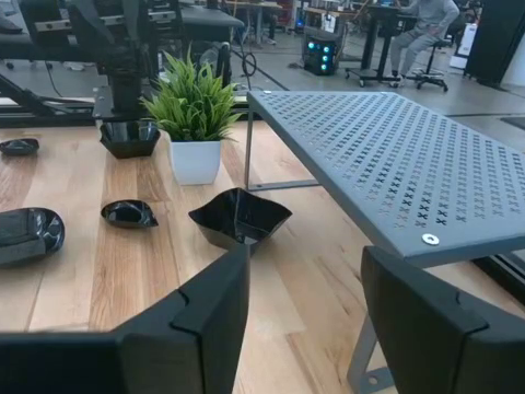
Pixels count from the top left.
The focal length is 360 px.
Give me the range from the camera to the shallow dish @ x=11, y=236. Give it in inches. 13.4 inches
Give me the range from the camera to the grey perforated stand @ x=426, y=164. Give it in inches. 11.7 inches
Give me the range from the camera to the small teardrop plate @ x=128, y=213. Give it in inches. 16.2 inches
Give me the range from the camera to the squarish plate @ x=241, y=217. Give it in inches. 16.3 inches
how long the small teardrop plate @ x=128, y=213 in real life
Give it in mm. 63 millimeters
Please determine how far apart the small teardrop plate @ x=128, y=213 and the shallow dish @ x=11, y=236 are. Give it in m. 0.113 meters
